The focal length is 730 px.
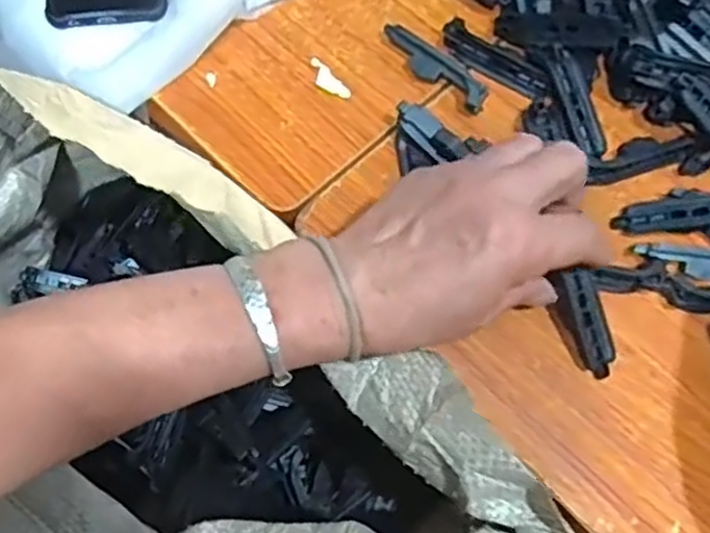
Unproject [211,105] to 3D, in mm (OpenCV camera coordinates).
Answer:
(-86, -96, 429)

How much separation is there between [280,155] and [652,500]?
261 millimetres

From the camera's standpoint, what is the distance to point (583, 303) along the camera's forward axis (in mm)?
390

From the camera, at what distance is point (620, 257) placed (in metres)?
0.421

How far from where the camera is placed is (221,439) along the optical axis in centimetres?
44.0

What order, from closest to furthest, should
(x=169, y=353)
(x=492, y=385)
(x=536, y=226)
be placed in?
(x=169, y=353) → (x=536, y=226) → (x=492, y=385)

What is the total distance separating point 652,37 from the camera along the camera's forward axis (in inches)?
16.95

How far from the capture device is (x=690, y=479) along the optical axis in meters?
0.383

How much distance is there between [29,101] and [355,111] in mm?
186

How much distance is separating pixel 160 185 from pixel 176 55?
0.104m

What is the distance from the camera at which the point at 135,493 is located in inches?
17.26

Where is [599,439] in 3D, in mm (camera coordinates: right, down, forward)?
(120, 87, 387)

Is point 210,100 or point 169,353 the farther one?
point 210,100

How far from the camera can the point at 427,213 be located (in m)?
0.333

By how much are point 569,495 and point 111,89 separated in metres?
0.336

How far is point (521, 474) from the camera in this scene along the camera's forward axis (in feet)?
1.116

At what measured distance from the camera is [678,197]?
424 mm

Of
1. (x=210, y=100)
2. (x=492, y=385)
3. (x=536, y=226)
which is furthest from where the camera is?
(x=210, y=100)

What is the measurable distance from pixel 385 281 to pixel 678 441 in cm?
17.9

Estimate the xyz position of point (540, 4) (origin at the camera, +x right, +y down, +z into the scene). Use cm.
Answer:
(10.5, -15.2, 44.7)

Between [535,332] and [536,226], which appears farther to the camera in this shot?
[535,332]

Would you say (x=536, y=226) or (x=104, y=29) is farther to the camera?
(x=104, y=29)

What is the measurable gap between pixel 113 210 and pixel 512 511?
14.92 inches
